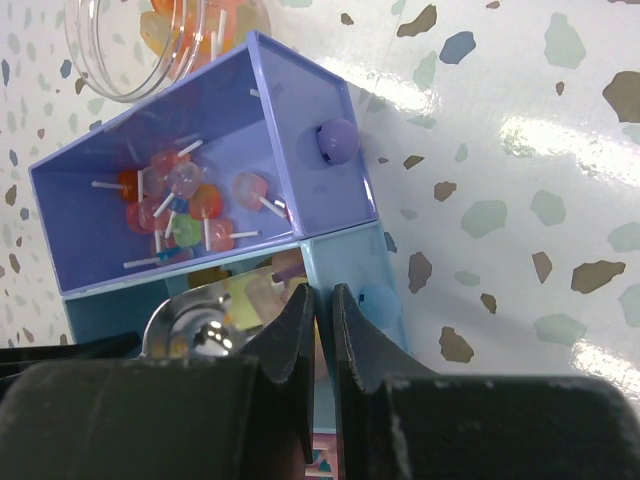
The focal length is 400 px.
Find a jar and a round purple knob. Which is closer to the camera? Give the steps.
Jar: pixel (132, 47), depth ≈ 26.6 cm
Round purple knob: pixel (338, 135), depth ≈ 15.8 cm
Comparison: 15.8 < 26.6
Closer to the camera: round purple knob
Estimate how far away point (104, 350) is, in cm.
21.0
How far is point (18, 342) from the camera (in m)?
0.402
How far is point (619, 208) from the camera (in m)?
0.155
